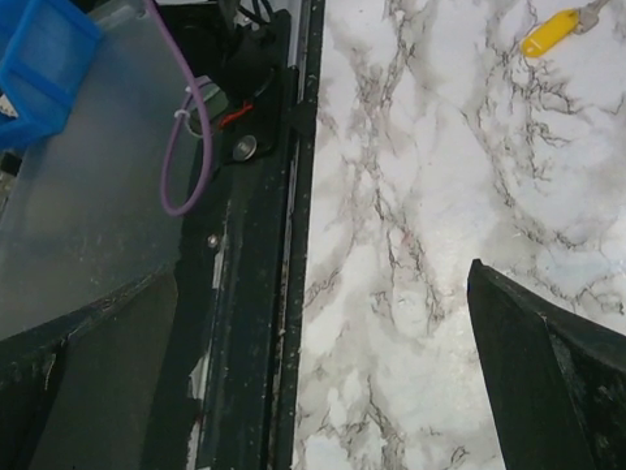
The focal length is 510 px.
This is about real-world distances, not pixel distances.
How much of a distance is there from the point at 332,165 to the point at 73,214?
0.382m

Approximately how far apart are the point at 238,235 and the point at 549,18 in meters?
0.328

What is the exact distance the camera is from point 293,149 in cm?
50.4

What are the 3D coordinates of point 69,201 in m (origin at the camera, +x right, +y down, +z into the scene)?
(-0.318, -0.045, 0.682)

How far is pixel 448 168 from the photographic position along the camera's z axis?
15.51 inches

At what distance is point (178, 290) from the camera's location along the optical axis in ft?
1.649

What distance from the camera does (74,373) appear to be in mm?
96

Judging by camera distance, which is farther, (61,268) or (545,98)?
(61,268)

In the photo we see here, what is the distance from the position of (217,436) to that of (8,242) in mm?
485

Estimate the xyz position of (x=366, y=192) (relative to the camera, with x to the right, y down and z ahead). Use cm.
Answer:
(4.5, -3.6, 42.9)

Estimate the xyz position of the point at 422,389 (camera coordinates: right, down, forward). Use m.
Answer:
(0.073, 0.103, 0.341)

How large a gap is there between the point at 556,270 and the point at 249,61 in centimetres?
35.3

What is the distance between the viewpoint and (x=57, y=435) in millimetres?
91

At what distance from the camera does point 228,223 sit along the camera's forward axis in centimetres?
50.2

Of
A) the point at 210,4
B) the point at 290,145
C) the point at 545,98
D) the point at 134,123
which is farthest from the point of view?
the point at 134,123

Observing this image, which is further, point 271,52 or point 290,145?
point 271,52

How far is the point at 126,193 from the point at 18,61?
277 millimetres

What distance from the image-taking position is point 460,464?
0.312 meters

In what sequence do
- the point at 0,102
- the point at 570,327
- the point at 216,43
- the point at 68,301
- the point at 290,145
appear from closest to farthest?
the point at 570,327
the point at 216,43
the point at 290,145
the point at 68,301
the point at 0,102

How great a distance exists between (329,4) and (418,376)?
0.412 m

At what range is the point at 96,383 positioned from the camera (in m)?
0.105

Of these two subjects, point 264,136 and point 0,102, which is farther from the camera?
point 0,102

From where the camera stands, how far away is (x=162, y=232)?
1.809ft
